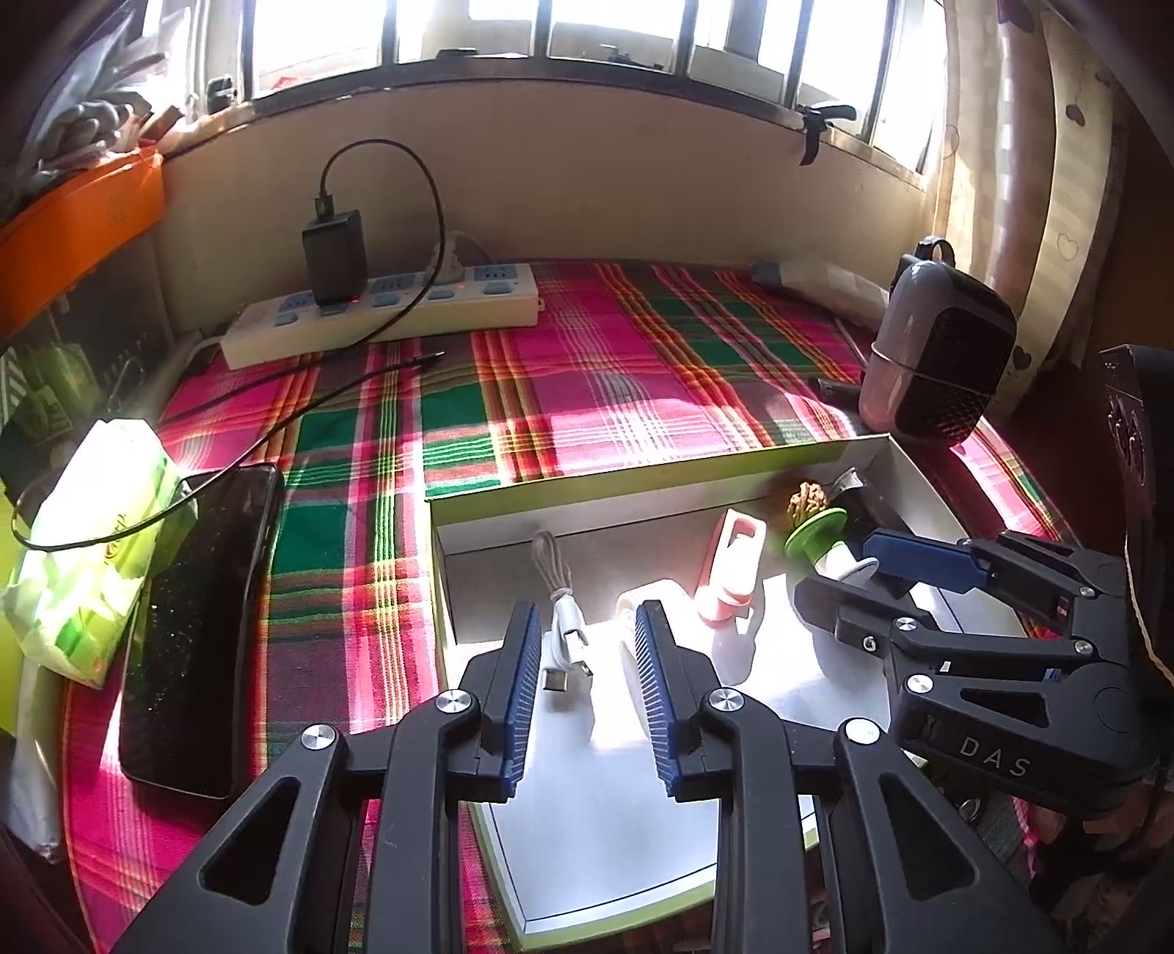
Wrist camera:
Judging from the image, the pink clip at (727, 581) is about 4.8 centimetres long.
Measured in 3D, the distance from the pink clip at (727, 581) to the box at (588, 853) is 10.7 centimetres.
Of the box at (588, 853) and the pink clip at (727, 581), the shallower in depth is the box.
